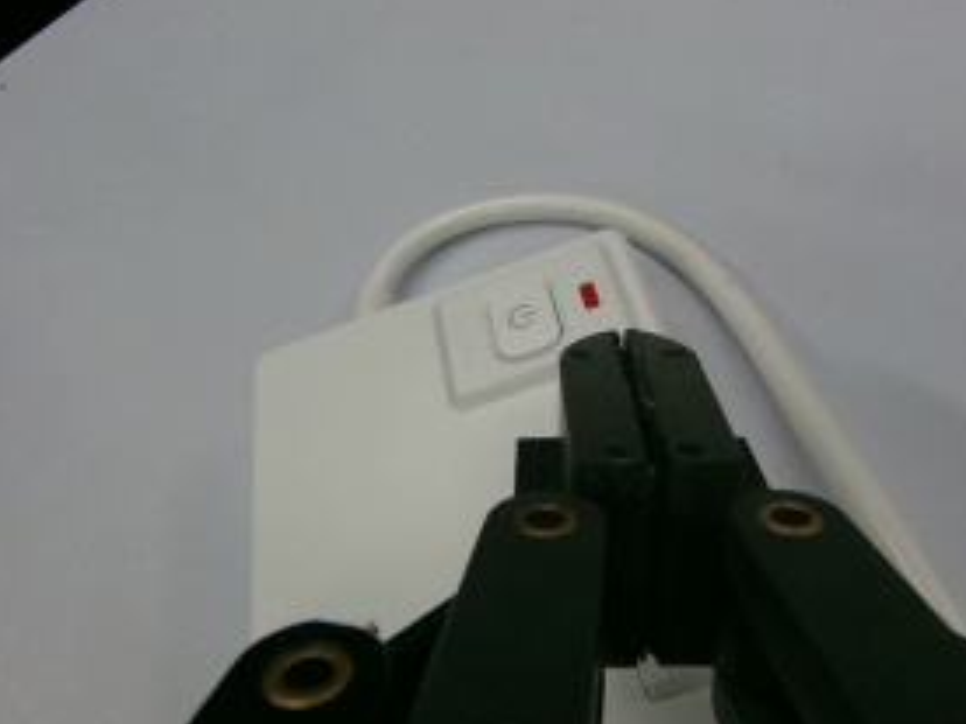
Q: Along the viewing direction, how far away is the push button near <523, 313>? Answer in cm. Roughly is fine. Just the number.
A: 15
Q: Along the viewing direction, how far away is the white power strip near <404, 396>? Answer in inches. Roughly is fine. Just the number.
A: 6
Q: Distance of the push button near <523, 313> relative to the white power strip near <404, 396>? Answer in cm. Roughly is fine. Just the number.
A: 3
